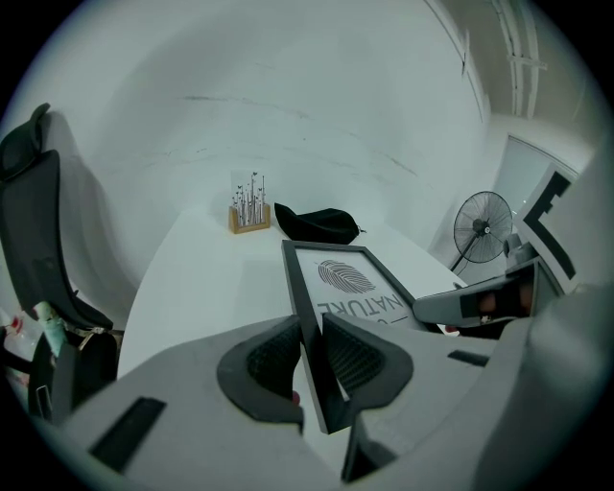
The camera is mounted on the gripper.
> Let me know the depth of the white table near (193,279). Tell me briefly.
196 millimetres.
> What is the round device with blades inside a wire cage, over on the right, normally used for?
It is used to blow air around to cool or ventilate a room.
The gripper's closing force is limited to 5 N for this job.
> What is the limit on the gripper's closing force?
5 N
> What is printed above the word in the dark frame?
A dark leaf-like shape with curved lines
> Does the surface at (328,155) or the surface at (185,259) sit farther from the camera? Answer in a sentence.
The surface at (328,155) is further away.
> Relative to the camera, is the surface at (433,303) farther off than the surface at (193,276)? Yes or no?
no
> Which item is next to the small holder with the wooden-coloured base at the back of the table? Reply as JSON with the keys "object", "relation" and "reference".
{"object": "black soft item", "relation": "next to", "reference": "small holder with wooden-coloured base"}
